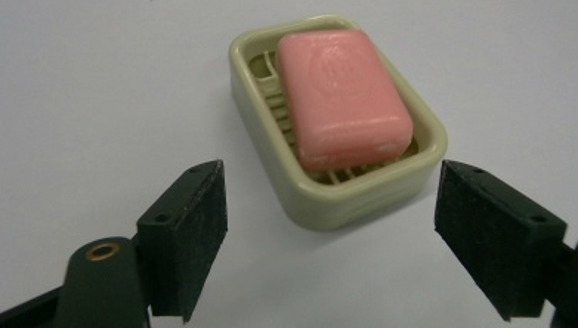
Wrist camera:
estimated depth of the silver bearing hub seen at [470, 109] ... silver bearing hub not found
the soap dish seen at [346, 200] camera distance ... 0.141 m
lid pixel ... not visible
